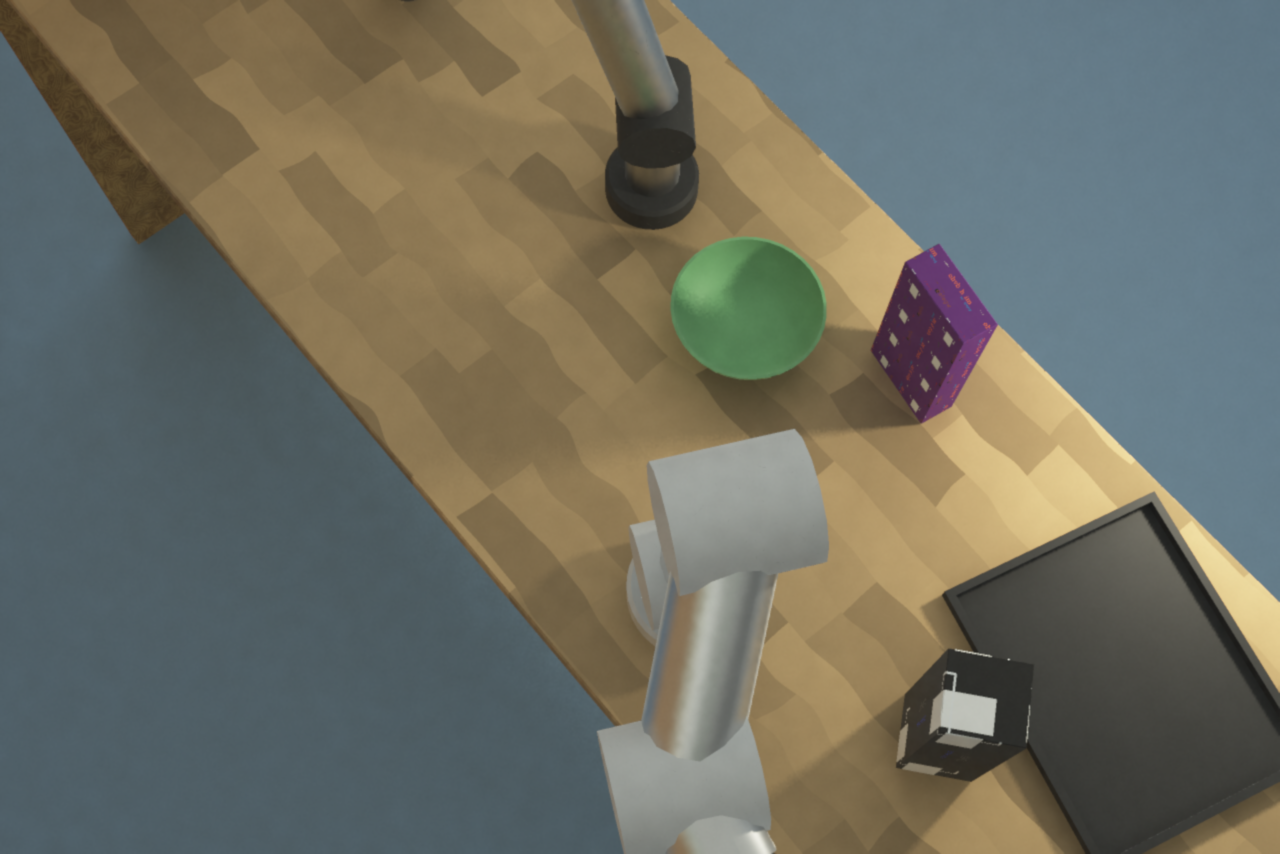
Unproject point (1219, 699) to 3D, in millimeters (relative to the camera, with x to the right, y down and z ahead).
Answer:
(517, 243, 1364)

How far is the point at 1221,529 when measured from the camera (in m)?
2.198

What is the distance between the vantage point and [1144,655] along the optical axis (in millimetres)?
1377

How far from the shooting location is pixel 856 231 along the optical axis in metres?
1.526

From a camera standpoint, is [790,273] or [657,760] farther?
[790,273]

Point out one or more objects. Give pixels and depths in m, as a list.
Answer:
- box [965, 715]: 1.164 m

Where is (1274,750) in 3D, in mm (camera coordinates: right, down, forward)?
(560, 285, 1348)

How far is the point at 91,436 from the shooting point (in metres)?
2.224

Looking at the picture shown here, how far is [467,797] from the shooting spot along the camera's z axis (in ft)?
6.733

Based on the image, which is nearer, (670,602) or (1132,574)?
(670,602)

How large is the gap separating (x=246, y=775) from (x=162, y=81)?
0.957m

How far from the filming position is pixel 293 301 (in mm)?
1491

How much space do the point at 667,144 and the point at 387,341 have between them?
0.333 m

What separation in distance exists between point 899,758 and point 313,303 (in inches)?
27.53

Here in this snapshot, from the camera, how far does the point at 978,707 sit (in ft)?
3.828

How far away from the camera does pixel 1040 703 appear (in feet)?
4.463

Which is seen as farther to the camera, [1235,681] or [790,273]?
[790,273]

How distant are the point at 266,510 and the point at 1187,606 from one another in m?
1.305
